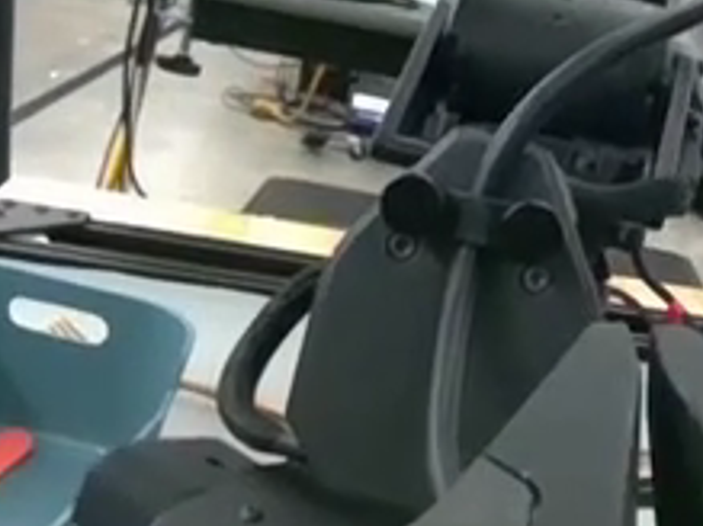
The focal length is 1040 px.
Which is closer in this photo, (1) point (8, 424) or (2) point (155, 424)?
(2) point (155, 424)

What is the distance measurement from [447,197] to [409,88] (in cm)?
6.7

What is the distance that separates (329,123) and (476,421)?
3.742m

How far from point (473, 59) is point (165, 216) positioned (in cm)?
52.6

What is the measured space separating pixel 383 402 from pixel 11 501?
29.9cm

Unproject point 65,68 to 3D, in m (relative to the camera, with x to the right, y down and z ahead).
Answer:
(-1.058, -0.744, 4.154)

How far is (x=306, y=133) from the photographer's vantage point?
3914 mm

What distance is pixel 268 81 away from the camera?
4022 millimetres

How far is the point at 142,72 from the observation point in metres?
1.141

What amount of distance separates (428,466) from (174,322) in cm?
28.2

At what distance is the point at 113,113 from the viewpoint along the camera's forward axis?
3858 mm

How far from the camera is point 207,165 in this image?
345.4 cm

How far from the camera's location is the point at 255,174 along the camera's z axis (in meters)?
3.431

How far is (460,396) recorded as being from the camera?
208 millimetres

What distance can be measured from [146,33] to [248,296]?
518 mm

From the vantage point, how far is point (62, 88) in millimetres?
3953

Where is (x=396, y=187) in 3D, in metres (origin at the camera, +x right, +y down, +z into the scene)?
(0.009, -0.015, 0.209)

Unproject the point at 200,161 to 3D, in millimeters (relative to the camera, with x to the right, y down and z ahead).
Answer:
(-467, -330, 3473)

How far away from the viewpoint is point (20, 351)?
0.510 meters
